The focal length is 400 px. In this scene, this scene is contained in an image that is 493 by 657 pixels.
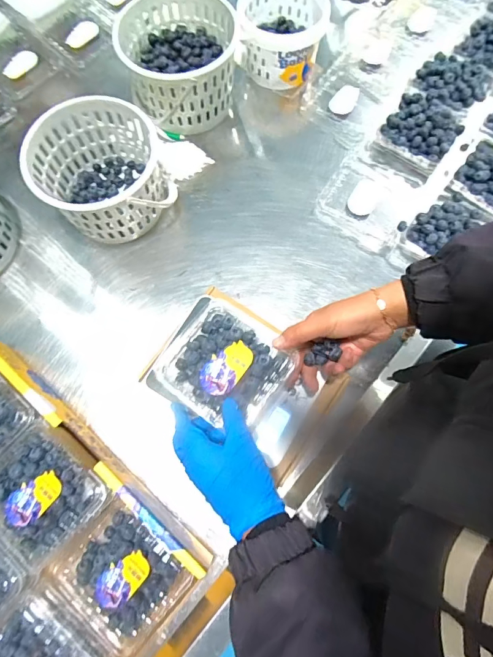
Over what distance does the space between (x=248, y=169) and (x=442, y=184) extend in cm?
29.8

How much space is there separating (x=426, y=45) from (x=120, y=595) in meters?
0.930

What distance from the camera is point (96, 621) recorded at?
1.456 ft

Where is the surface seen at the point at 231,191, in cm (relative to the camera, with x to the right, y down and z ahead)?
(-2.4, -21.6, 63.6)

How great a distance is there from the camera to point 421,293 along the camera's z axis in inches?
14.47

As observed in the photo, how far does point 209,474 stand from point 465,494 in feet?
0.736

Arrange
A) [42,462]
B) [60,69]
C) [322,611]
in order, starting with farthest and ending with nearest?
[60,69], [42,462], [322,611]

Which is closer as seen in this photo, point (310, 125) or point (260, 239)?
point (260, 239)

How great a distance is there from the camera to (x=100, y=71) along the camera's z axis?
28.91 inches

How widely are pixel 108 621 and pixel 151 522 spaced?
13.0cm

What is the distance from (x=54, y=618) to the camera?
422 mm

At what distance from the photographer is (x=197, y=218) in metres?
0.626

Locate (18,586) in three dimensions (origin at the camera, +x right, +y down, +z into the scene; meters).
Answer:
(-0.242, 0.274, 0.427)

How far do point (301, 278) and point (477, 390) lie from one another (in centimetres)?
38.6

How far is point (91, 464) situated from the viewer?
17.51 inches

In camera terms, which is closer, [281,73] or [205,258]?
[205,258]

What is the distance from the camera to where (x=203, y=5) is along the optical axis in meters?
0.644

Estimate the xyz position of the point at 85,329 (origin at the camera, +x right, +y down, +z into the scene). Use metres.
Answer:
(-0.238, 0.001, 0.595)

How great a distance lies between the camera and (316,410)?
1.575 feet

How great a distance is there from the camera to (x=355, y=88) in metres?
0.689

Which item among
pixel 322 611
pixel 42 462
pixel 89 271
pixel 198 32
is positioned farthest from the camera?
pixel 198 32

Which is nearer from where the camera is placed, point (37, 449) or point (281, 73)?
point (37, 449)

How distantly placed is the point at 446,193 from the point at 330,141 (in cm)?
19.9
